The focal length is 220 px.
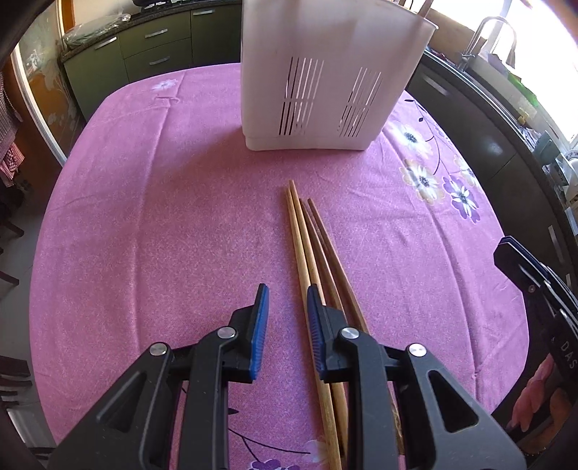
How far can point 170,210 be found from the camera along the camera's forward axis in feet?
0.517

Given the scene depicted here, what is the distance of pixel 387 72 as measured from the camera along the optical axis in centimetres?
12.4

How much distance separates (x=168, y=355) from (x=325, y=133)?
199 mm

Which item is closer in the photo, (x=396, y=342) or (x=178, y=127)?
(x=396, y=342)

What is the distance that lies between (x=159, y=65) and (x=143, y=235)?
1582 mm

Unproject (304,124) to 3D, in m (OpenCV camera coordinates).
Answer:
(0.015, -0.096, 0.172)

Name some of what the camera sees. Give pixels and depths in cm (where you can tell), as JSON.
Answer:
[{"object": "stove counter", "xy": [145, 43]}, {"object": "small table", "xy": [145, 217], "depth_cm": 15.2}, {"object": "white slotted utensil holder", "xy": [331, 71], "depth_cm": 12.5}]

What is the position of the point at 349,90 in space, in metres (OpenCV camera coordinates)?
(0.049, -0.115, 0.142)

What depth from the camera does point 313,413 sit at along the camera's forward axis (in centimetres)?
10.9

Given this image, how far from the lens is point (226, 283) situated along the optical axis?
0.140 m

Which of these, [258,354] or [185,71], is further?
[185,71]

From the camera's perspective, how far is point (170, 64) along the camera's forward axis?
3.300 ft

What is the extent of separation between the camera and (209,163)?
0.182 metres

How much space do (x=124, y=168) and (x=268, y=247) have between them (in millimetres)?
167

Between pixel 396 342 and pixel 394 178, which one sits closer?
pixel 396 342

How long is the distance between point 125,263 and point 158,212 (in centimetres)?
4.9

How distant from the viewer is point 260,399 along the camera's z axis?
11.0 cm

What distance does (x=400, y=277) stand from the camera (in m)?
0.158
